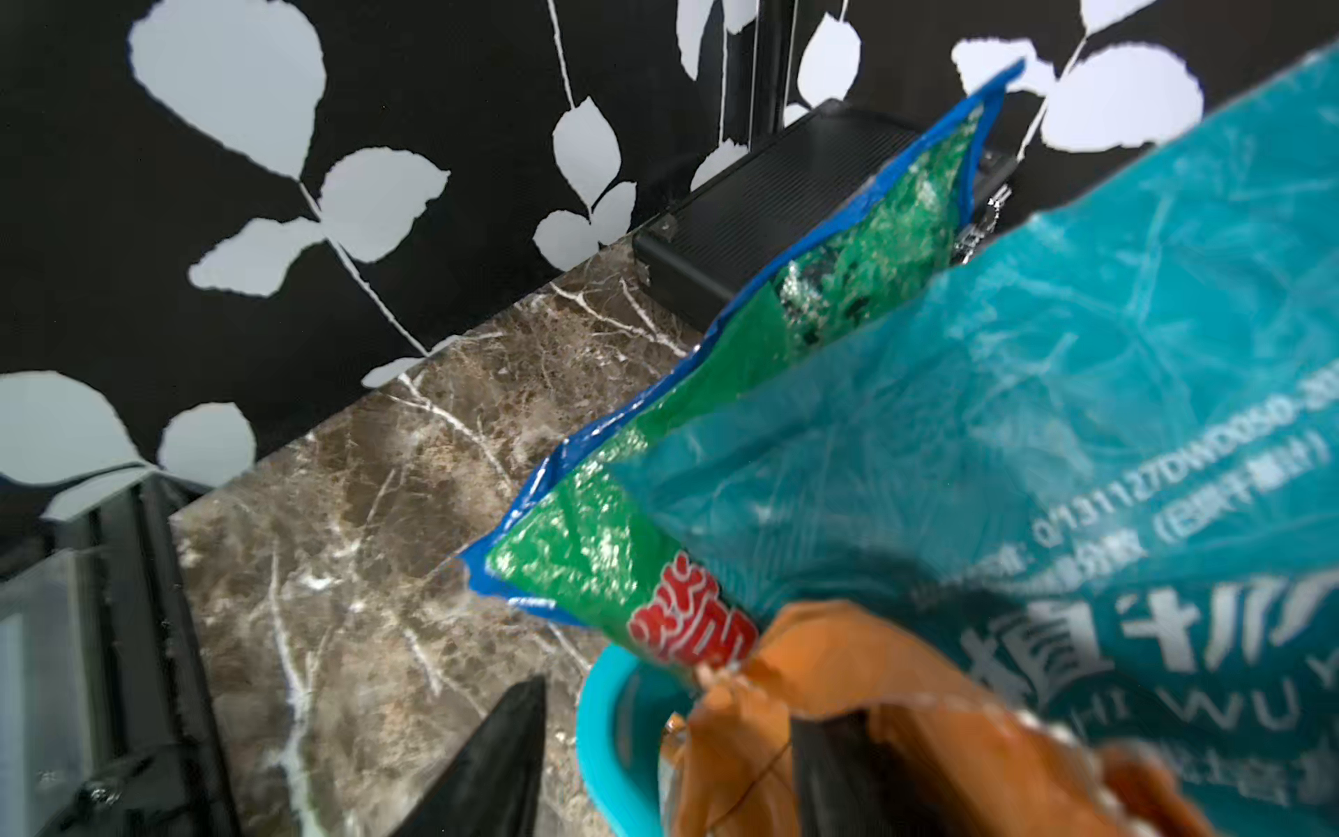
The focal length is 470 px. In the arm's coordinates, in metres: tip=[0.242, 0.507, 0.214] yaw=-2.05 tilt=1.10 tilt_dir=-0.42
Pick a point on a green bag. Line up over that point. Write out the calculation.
Green bag: pixel (835, 291)
Going straight down, the gripper lands at: (702, 763)
Gap right in the picture ≈ 0.046 m
Gap up in the picture ≈ 0.081 m
Picture right, in the arm's axes = (cos(yaw), sin(yaw)) = (cos(-2.05), sin(-2.05)) = (-0.461, -0.887)
Picture up, in the arm's axes = (-sin(yaw), cos(yaw)) = (0.887, -0.461)
Move = gap right × picture right + gap up × picture up = 0.046 × (-0.461, -0.887) + 0.081 × (0.887, -0.461) = (0.051, -0.078) m
Target = tip + move = (0.242, 0.507) + (0.051, -0.078) = (0.293, 0.429) m
Distance to move = √(0.051² + (-0.078)²) = 0.093 m
Lined up before moving (within 0.02 m)? 0.093 ≥ 0.02, so no
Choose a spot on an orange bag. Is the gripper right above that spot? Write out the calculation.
Orange bag: pixel (835, 674)
Going straight down, the gripper lands at: (702, 763)
Gap right in the picture ≈ 0.029 m
Gap up in the picture ≈ -0.001 m
Picture right, in the arm's axes = (cos(yaw), sin(yaw)) = (cos(-2.05), sin(-2.05)) = (-0.461, -0.887)
Picture up, in the arm's axes = (-sin(yaw), cos(yaw)) = (0.887, -0.461)
Move = gap right × picture right + gap up × picture up = 0.029 × (-0.461, -0.887) + (-0.001) × (0.887, -0.461) = (-0.014, -0.025) m
Target = tip + move = (0.242, 0.507) + (-0.014, -0.025) = (0.228, 0.482) m
Distance to move = √((-0.014)² + (-0.025)²) = 0.029 m
Lined up (within 0.02 m)? 0.029 ≥ 0.02, so no
